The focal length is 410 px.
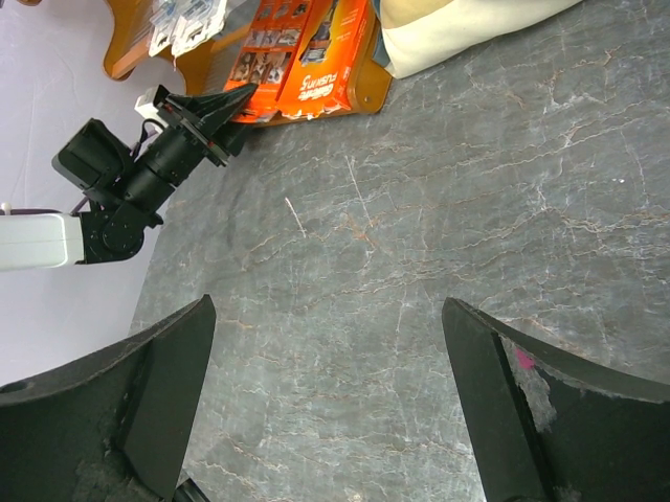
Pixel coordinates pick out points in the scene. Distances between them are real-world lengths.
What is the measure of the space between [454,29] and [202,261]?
42.3cm

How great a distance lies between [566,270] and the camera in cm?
24.4

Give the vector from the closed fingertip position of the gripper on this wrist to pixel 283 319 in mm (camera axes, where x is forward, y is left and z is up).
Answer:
(267, 49, -48)

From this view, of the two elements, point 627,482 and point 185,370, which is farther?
point 185,370

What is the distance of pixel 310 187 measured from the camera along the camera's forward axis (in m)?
0.441

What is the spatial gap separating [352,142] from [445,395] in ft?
0.838

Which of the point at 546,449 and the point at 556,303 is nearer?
the point at 546,449

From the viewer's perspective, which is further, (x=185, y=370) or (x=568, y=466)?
(x=185, y=370)

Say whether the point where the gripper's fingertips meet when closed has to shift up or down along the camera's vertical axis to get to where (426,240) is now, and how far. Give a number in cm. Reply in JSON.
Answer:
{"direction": "up", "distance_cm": 3.0}

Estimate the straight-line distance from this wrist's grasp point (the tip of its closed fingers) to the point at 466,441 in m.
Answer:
0.171

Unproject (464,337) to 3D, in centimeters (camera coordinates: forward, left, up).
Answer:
(12.6, -4.1, -2.7)

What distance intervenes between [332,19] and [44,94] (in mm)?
504

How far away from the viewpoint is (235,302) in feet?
1.590

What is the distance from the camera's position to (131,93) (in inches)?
27.87

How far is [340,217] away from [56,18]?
0.598 metres

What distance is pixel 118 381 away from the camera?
8.3cm

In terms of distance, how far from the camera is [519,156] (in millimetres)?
284

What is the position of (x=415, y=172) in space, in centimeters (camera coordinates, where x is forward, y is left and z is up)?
(34.6, -6.9, 6.7)

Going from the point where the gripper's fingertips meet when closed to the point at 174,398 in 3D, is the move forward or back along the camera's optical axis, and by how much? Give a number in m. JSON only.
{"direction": "back", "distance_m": 0.037}

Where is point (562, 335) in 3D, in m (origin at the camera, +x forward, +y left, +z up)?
(0.236, -0.134, -0.049)

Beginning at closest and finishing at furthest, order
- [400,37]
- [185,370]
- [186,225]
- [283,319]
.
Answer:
1. [185,370]
2. [400,37]
3. [283,319]
4. [186,225]

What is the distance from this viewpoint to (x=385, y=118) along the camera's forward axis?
1.271ft

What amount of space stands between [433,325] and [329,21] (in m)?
0.327

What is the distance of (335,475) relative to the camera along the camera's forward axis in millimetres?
321

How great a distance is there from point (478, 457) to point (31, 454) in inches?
4.17

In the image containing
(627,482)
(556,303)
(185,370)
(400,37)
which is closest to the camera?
(627,482)

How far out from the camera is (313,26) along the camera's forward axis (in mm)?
444
